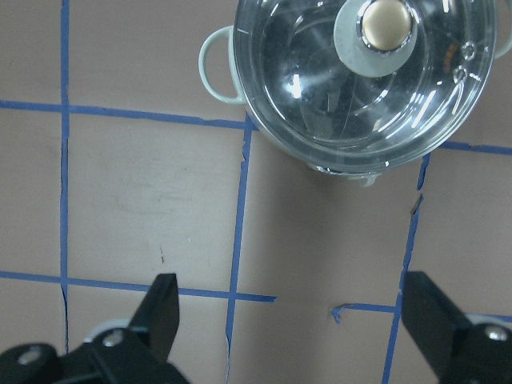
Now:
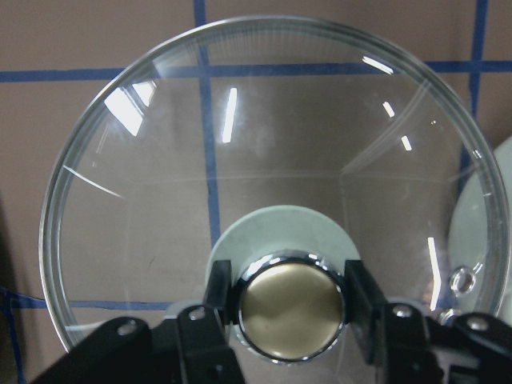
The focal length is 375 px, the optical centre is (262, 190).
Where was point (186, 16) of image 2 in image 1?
out of view
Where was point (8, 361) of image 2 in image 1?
out of view
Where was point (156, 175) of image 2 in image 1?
out of view
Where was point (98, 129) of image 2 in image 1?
out of view
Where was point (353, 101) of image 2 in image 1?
out of view
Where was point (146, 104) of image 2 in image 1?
out of view
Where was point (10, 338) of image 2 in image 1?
out of view
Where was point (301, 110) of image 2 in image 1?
out of view
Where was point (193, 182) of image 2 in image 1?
out of view
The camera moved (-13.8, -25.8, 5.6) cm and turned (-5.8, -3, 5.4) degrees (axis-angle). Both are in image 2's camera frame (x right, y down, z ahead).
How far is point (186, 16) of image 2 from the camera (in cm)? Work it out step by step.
Same point in image 1: out of view, so can't triangulate
Depth ≈ 33.6 cm
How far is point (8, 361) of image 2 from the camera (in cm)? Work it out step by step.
Same point in image 1: out of view, so can't triangulate
Depth ≈ 43.8 cm
